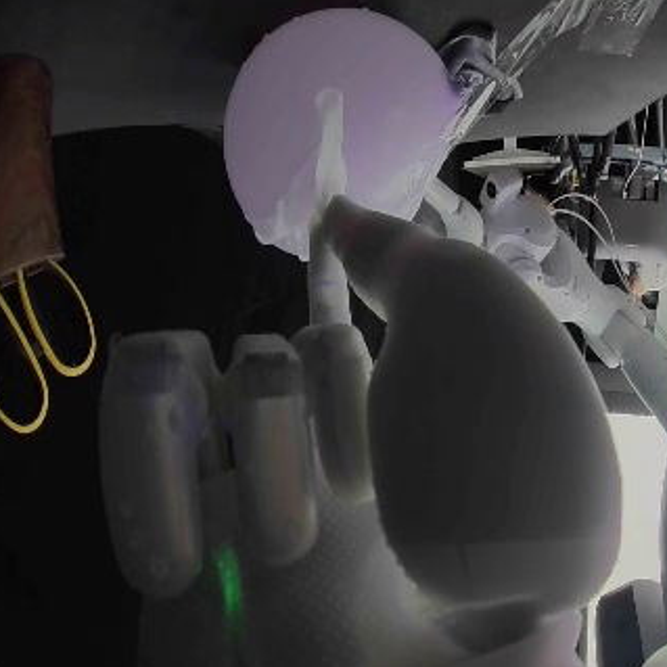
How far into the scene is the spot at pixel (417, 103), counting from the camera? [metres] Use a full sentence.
The spot at pixel (417, 103) appears at a camera distance of 0.135 m.
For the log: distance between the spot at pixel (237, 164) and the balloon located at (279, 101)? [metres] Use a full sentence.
Measured in 3D, the distance from the spot at pixel (237, 164) to the balloon located at (279, 101) is 0.049 m.
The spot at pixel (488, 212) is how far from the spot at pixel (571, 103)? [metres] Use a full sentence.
Measured in 3D, the distance from the spot at pixel (571, 103) to the spot at pixel (488, 212) is 0.258 m.
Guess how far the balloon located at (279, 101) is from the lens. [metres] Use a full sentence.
The photo places the balloon located at (279, 101) at a depth of 0.147 m.
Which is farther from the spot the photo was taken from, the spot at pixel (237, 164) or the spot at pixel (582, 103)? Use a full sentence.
Looking at the spot at pixel (237, 164) and the spot at pixel (582, 103), the one further back is the spot at pixel (582, 103).
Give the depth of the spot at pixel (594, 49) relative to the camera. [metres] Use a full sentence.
The spot at pixel (594, 49) lies at roughly 0.140 m from the camera.
